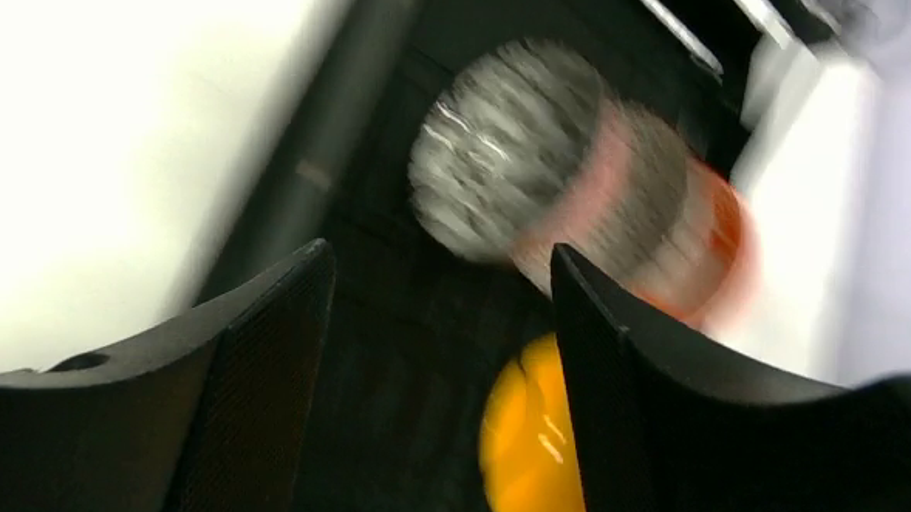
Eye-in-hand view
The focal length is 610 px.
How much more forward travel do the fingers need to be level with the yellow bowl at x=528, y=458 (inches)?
Approx. 0.4in
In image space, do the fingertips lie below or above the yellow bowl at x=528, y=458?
Above
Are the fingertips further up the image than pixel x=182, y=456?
Yes
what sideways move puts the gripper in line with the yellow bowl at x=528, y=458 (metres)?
Right: 0.042m
